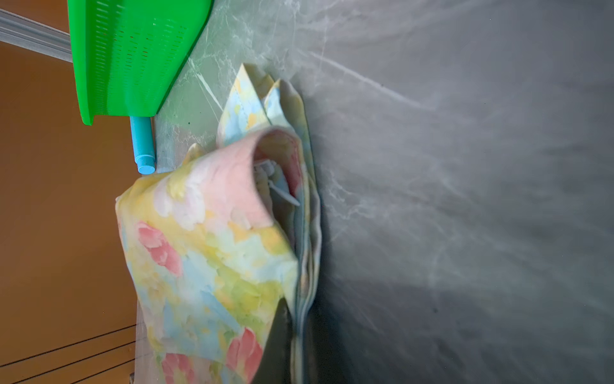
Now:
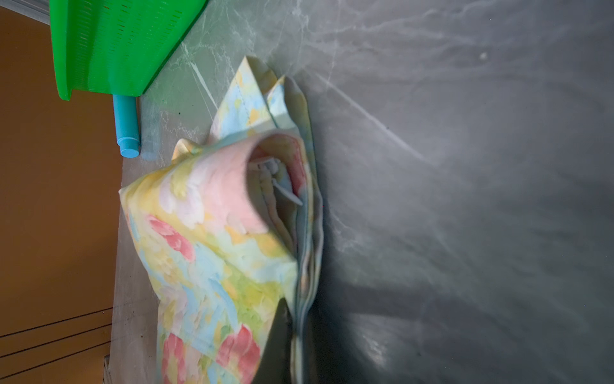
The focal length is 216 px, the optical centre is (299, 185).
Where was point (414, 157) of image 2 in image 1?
[411, 106]
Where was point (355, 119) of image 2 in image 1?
[350, 85]
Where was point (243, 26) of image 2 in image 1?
[242, 28]
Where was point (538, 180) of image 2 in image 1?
[542, 96]
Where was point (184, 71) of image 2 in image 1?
[192, 83]
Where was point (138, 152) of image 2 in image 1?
[154, 168]
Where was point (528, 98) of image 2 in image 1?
[521, 17]
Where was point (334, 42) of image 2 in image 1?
[325, 18]
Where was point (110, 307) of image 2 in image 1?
[134, 324]
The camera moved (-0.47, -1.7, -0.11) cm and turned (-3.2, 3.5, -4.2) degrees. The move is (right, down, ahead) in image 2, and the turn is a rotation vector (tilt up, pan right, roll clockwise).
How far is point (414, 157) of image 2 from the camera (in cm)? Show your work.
Match in image 1: (411, 106)
Lens distortion: small
Corrected for the turn = (411, 106) rotated by (3.2, -3.5, 4.2) degrees = (403, 103)
Disparity in y = 103 - 157 = -54 px
Pixels from centre = 103 - 185 = -82 px
Depth = (focal length * move down - pixels from centre * move ahead) / disparity = (216 * (-1.7) - (-82) * (-0.11)) / (-54) = (-367.2 - 9.02) / (-54) = -376.22 / (-54) = 7.0 cm
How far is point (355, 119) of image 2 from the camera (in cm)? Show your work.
Match in image 1: (350, 85)
Lens distortion: small
Corrected for the turn = (350, 85) rotated by (3.2, -3.5, 4.2) degrees = (345, 75)
Disparity in y = 75 - 119 = -44 px
Pixels from centre = 75 - 185 = -110 px
Depth = (focal length * move down - pixels from centre * move ahead) / disparity = (216 * (-1.7) - (-110) * (-0.11)) / (-44) = (-367.2 - 12.1) / (-44) = -379.3 / (-44) = 8.6 cm
